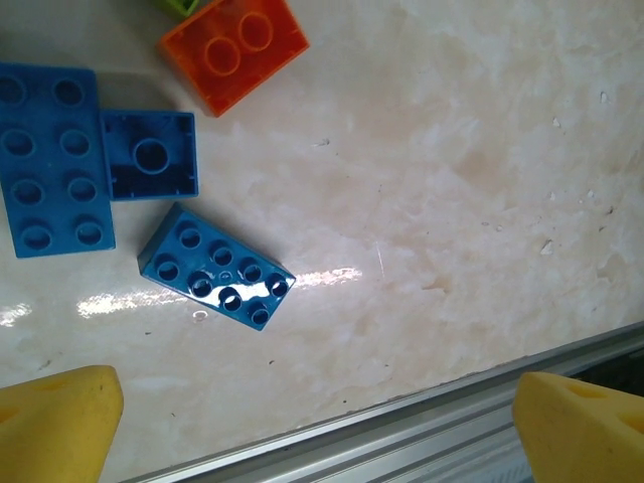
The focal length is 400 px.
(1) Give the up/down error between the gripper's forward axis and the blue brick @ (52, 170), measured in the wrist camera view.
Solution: 0.036 m up.
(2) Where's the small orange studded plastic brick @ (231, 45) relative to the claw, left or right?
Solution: Left.
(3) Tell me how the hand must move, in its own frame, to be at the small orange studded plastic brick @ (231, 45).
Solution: 0.032 m left, then 0.074 m up, then 0.093 m forward.
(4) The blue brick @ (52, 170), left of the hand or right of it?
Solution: Left.
